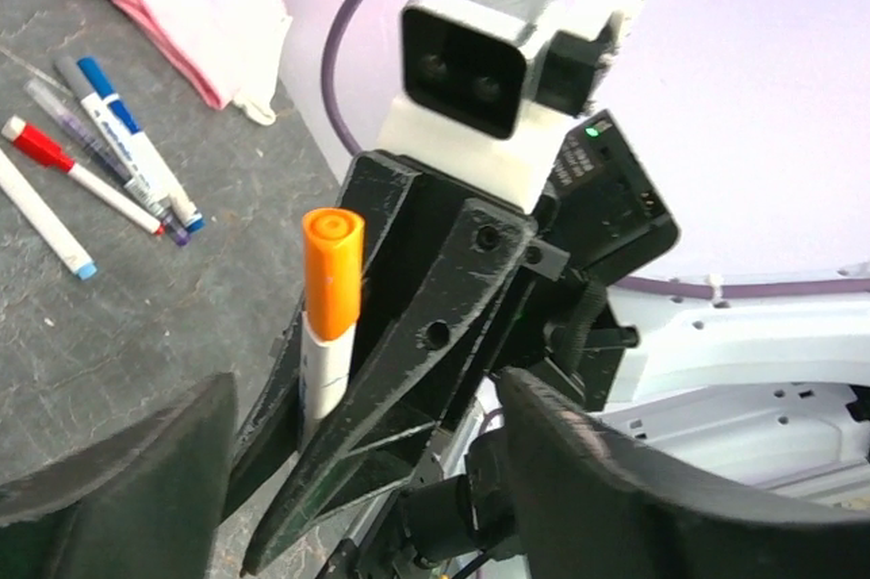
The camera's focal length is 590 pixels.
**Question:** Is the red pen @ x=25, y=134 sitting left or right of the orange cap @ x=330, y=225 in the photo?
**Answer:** left

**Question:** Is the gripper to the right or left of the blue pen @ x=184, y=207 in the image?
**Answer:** right

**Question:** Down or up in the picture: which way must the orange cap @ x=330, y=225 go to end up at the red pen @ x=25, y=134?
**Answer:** up

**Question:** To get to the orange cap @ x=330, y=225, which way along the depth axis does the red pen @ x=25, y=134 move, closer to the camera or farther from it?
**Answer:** closer

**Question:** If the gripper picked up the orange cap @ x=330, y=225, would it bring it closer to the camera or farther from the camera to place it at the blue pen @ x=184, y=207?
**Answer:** farther

